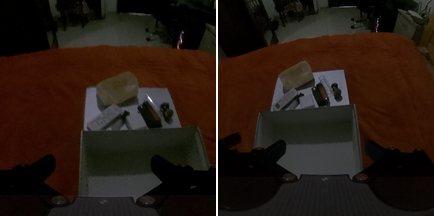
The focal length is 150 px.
Estimate depth: the white sheet near (91, 98). Round it.

Roughly 59 cm

Estimate depth: the orange cloth near (24, 102). Round it.

Roughly 60 cm

Estimate depth: the white remote near (105, 119). Round it.

Roughly 52 cm

Estimate depth: the beige tissue pack near (118, 90). Round it.

Roughly 55 cm

Estimate depth: the empty white box near (143, 140). Round it.

Roughly 43 cm

Estimate depth: the surface at (143, 65). Round it.

Roughly 78 cm

